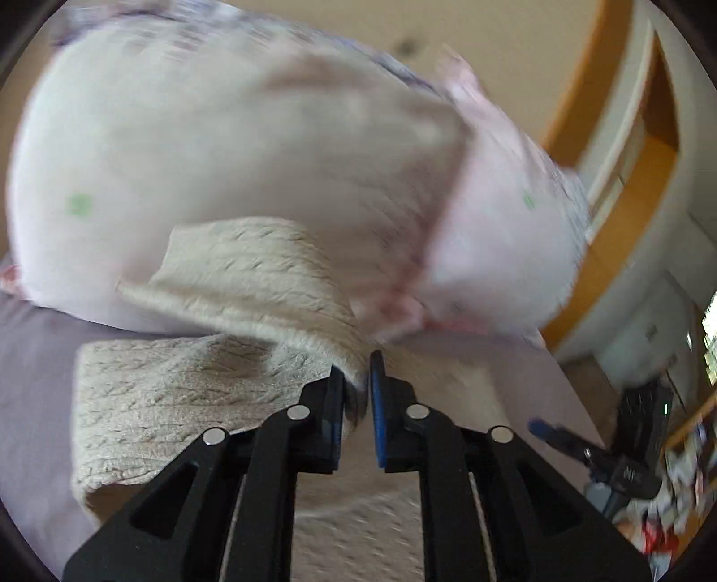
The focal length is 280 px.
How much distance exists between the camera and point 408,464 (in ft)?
0.204

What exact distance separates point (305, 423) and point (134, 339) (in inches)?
9.40

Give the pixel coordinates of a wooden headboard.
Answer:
(628, 216)

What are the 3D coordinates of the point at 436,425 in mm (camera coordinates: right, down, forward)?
(22, 36, 67)

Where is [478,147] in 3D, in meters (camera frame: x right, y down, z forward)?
(0.156, -0.186, 0.290)

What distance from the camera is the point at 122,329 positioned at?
19.5 centimetres

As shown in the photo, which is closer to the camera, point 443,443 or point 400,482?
point 443,443

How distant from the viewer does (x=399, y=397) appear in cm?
8.3

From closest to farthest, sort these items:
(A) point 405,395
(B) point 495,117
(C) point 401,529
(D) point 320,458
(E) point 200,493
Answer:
(E) point 200,493
(D) point 320,458
(A) point 405,395
(C) point 401,529
(B) point 495,117

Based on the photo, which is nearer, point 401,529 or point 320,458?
point 320,458

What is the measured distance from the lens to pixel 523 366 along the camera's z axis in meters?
0.380

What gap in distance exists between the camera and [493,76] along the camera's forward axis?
29.3cm

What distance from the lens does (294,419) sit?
0.233 feet

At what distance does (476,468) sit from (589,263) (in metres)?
1.908

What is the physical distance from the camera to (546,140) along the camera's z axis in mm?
377

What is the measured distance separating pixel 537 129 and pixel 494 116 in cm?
19.4

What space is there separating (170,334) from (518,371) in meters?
0.464

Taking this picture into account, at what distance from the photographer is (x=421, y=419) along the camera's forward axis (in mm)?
70
